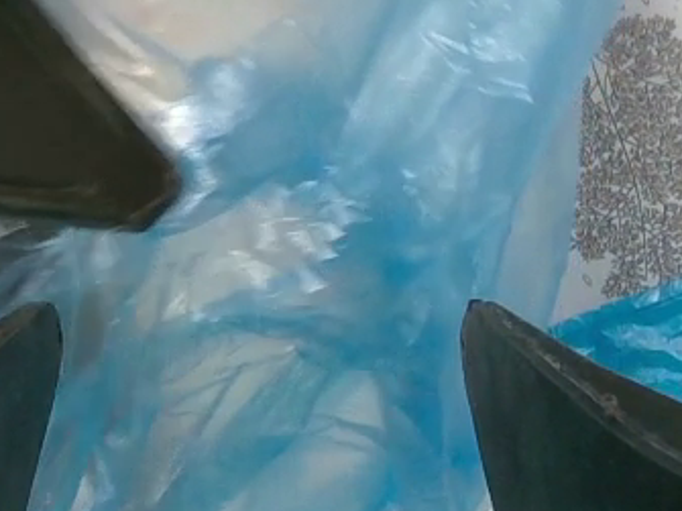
Which one is more in the foreground, the point at (676, 367) or the point at (21, 80)? Answer in JSON. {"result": "point at (21, 80)"}
I'd like the distance from the camera to the point at (678, 320). Answer in cm. Answer in JSON. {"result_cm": 34.9}
What's the camera depth reading for the point at (613, 222) in cm? Answer in JSON. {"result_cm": 36.9}
